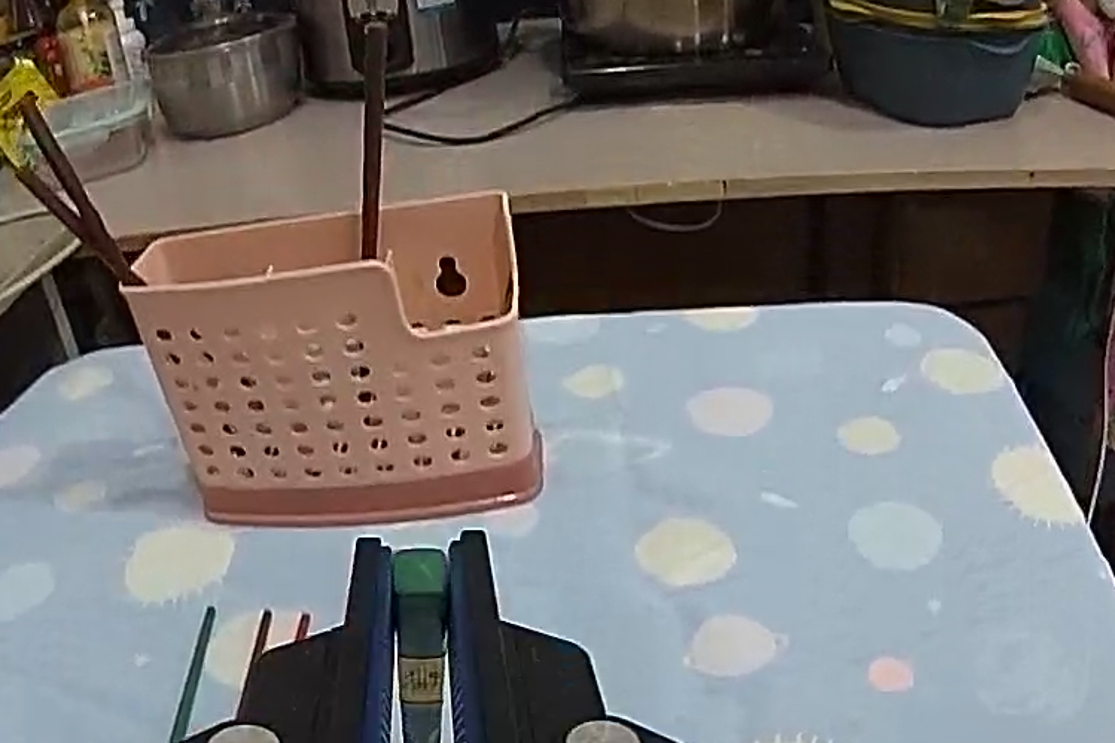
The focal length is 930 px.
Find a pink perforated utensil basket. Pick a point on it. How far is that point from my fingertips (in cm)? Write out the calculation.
Where the fingertips would meet: at (430, 595), depth ≈ 12.9 cm
Pink perforated utensil basket: at (329, 384), depth ≈ 43.7 cm
Ahead = object depth - fingertip depth = 43.7 - 12.9 = 30.8 cm
Right of the fingertips ≈ -4.5 cm
Down from the fingertips ≈ -1.6 cm
Distance = sqrt(ahead^2 + right^2 + down^2) = sqrt(30.8^2 + (-4.5)^2 + (-1.6)^2) = 31.2 cm
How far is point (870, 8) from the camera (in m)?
0.736
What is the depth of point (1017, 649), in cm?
31.3
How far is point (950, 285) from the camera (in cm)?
84.0
